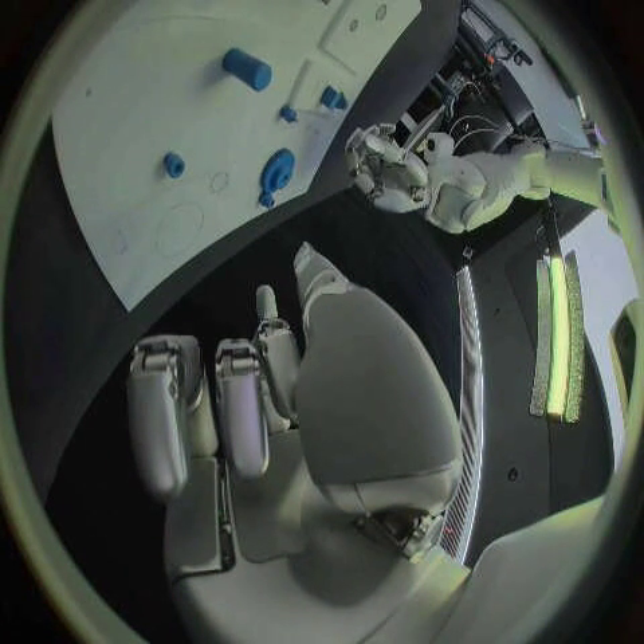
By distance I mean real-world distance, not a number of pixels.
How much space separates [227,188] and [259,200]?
7.6 centimetres

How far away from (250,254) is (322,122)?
0.245 metres

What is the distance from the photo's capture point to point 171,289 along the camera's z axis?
0.217 metres

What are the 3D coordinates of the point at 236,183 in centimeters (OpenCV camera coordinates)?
(-9.9, -13.7, 18.4)

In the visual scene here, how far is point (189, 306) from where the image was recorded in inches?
10.31

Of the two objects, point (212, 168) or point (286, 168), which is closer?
point (212, 168)

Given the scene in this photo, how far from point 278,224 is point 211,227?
9.54 inches

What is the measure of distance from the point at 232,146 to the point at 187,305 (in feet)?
0.713

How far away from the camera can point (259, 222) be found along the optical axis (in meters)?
0.336

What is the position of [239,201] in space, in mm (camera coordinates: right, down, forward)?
(-108, -133, 215)

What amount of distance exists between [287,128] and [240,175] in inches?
3.02

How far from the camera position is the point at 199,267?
25.7 cm

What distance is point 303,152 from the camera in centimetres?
24.4

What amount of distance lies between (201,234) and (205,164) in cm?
8.3

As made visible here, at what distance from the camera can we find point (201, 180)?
0.448 ft

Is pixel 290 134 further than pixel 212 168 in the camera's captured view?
Yes

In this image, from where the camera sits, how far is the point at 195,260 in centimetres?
23.8

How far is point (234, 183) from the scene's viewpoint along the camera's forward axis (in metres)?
0.180

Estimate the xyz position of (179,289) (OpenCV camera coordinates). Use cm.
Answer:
(-22.1, -4.1, 23.6)

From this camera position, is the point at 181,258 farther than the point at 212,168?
Yes

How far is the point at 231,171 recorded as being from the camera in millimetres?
162
